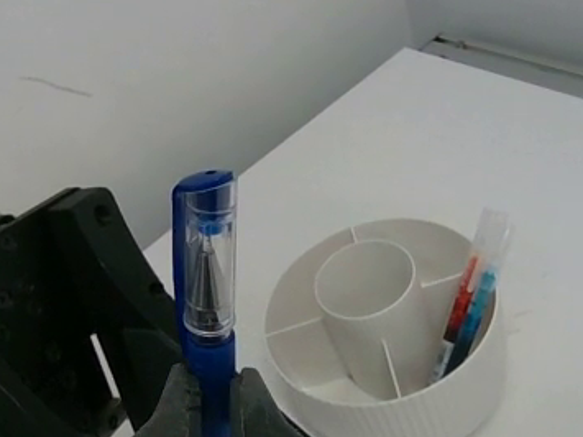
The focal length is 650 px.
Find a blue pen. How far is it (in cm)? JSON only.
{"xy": [206, 196], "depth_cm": 12.2}
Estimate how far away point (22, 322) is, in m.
0.201
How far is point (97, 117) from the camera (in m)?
0.690
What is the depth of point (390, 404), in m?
0.355
